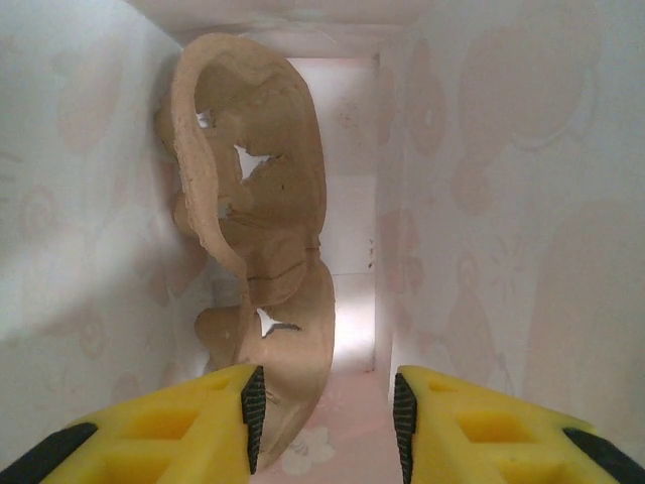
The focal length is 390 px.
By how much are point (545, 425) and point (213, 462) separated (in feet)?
0.17

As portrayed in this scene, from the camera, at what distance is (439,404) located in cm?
6.9

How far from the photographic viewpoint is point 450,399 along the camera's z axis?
7.2 cm

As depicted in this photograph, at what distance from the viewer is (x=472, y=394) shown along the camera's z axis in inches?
2.89

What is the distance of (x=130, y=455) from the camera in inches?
2.27

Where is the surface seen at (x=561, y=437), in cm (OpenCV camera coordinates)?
(3.7, 3.0, 6.0)

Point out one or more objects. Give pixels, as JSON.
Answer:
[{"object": "red-and-white paper bag", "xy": [524, 202]}, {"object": "cup carrier", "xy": [262, 232]}]

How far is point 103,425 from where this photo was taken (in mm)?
64

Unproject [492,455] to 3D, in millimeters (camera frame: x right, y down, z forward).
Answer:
(25, 31, 56)

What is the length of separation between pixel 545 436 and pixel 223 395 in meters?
0.06

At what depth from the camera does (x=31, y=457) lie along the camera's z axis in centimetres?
5.5

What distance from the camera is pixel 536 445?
5.8cm

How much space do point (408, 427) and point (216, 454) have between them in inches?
1.54

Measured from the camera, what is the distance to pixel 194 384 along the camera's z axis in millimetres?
79
